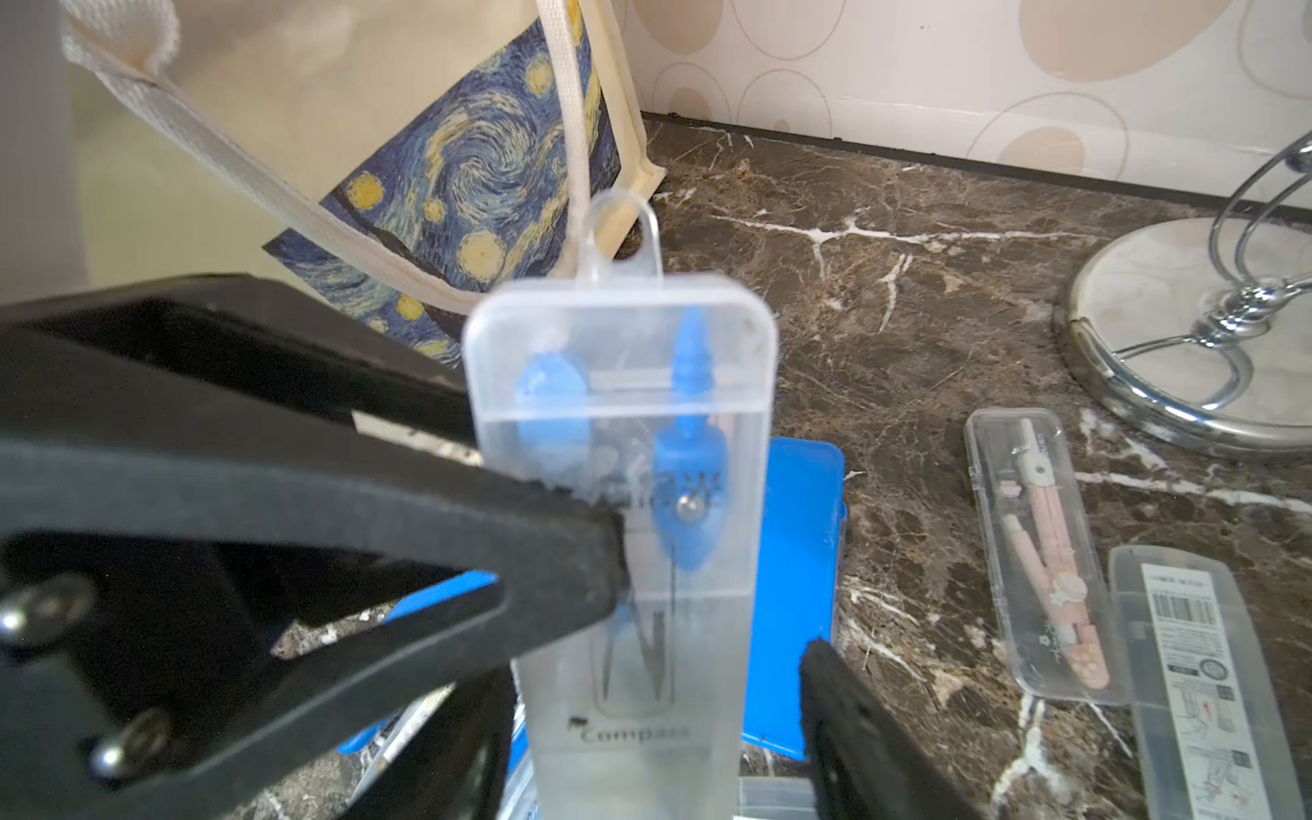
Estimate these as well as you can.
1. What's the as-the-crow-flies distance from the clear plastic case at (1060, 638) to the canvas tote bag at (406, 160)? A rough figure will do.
15in.
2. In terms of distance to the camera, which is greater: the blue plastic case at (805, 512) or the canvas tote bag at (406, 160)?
The blue plastic case.
